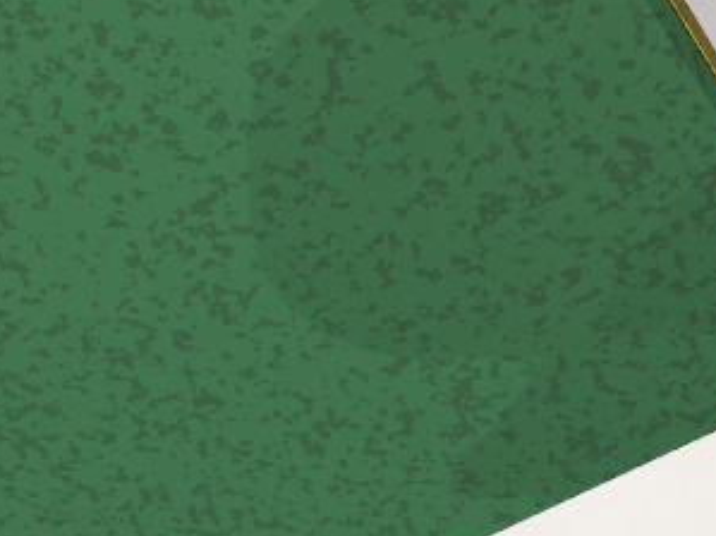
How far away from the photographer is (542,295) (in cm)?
9.4

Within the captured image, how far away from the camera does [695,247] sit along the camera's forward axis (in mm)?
92

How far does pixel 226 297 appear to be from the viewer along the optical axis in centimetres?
9.4

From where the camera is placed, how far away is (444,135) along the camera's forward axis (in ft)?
0.283

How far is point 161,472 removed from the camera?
104mm

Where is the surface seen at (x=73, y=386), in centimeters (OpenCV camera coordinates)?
(-2.1, 0.9, 9.9)

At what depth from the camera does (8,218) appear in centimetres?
9.0

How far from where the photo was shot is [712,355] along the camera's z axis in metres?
0.098

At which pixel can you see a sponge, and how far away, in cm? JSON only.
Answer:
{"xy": [142, 214], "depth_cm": 9.0}

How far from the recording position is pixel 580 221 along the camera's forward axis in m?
0.090

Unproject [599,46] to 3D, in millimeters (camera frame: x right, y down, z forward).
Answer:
(15, -14, 83)
